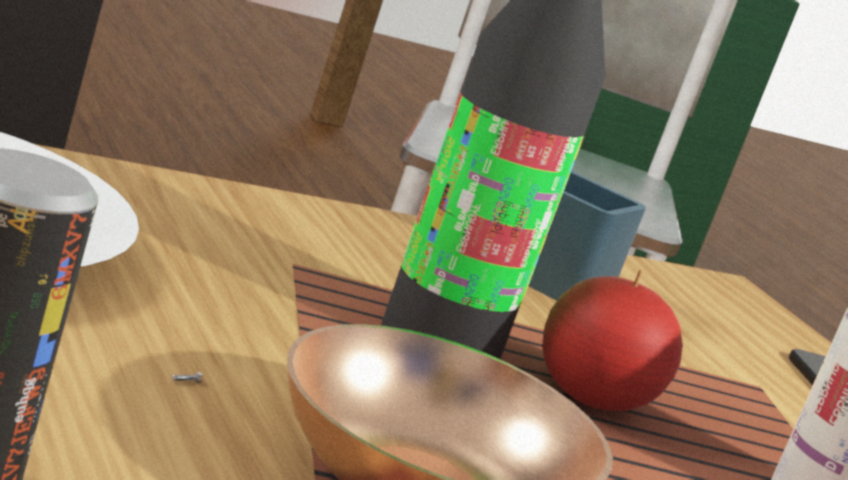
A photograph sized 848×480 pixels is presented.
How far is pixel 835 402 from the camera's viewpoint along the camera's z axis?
79.7cm

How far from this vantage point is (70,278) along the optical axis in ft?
1.780

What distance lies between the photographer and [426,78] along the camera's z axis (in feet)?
16.753

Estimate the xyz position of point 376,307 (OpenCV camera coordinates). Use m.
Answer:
(-0.030, 0.042, 0.914)

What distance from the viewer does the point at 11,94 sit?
2665 mm

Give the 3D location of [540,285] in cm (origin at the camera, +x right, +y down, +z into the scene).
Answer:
(8.3, 3.3, 105.1)

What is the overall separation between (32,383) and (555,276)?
550 millimetres

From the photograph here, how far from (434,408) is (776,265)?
3595 millimetres

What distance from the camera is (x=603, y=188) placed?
1.090 metres

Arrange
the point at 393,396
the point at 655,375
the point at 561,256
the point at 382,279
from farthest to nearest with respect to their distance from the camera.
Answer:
1. the point at 561,256
2. the point at 382,279
3. the point at 655,375
4. the point at 393,396

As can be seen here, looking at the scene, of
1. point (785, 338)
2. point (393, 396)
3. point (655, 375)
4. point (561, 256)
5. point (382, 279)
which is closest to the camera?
point (393, 396)

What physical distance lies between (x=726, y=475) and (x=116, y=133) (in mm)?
2676

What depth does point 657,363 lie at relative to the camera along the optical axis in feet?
2.754

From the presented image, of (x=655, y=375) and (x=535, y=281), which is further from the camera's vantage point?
(x=535, y=281)

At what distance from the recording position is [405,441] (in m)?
0.735

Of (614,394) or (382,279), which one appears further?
(382,279)

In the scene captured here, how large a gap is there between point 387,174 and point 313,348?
3.060 m

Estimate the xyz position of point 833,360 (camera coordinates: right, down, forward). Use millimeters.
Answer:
(224, 66, 804)

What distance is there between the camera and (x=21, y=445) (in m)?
0.561

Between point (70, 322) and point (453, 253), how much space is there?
0.722ft

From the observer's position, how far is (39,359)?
546mm

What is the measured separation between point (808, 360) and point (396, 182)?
2.677 metres
